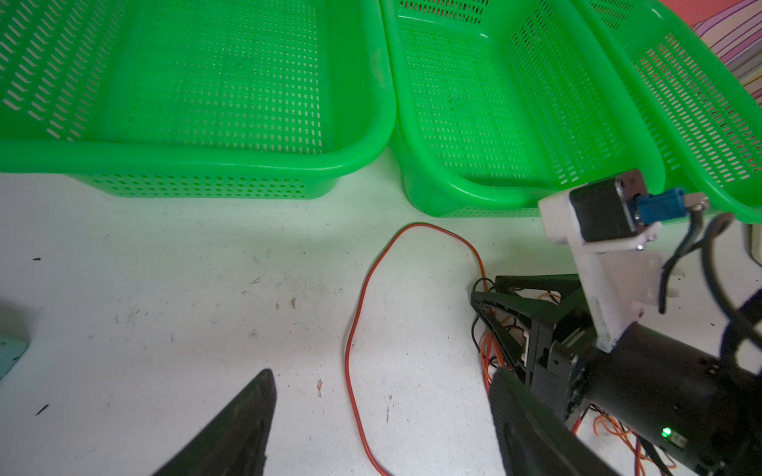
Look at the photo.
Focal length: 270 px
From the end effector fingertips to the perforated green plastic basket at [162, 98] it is three hundred twelve millimetres.
